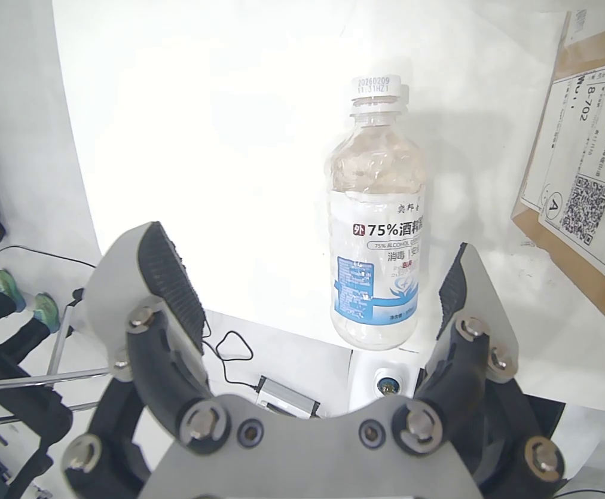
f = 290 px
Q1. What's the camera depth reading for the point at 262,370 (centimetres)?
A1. Approx. 123.7 centimeters

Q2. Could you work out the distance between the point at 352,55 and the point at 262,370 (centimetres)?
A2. Approx. 125.2 centimeters

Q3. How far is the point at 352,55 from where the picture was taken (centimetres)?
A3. Approx. 18.2 centimeters

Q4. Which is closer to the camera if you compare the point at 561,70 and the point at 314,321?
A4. The point at 561,70

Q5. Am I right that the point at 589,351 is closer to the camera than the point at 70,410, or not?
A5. Yes

